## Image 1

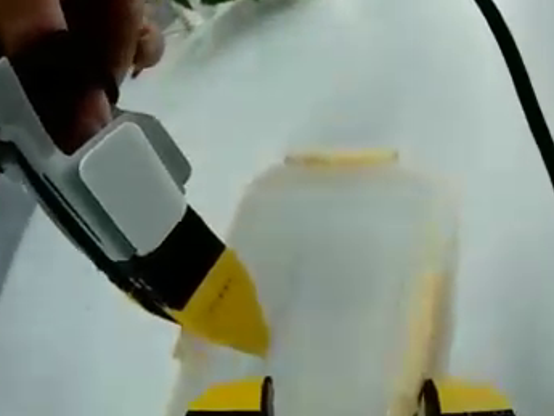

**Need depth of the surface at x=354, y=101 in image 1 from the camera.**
30.1 centimeters from the camera.

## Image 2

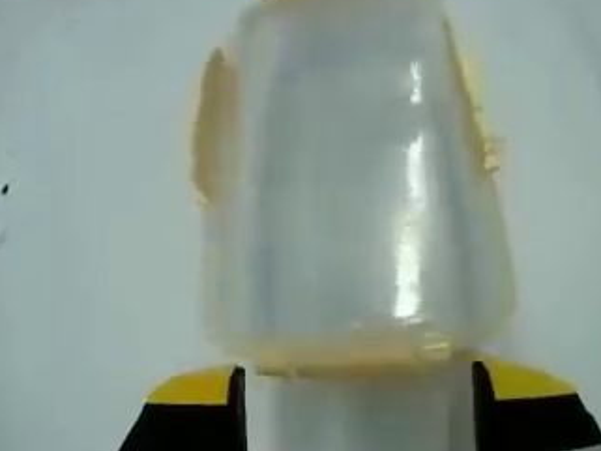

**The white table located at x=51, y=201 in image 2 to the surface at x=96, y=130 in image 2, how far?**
Around 6.7 centimeters.

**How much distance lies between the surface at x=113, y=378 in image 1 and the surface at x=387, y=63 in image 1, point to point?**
Looks like 41.4 centimeters.

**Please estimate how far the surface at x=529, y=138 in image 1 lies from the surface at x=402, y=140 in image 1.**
I get 9.9 centimeters.

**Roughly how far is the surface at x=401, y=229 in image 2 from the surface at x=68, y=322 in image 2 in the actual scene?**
Best guess: 22.4 centimeters.

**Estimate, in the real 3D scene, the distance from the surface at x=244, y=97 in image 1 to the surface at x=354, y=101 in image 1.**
My estimate is 16.1 centimeters.

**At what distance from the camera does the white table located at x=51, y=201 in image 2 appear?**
Roughly 27.1 centimeters from the viewpoint.

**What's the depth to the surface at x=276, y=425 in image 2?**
Roughly 18.4 centimeters.

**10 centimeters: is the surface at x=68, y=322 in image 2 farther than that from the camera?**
yes

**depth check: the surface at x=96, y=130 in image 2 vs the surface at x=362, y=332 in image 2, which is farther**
I think the surface at x=96, y=130 in image 2.

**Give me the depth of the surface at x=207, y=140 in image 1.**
Estimated at 39.5 centimeters.

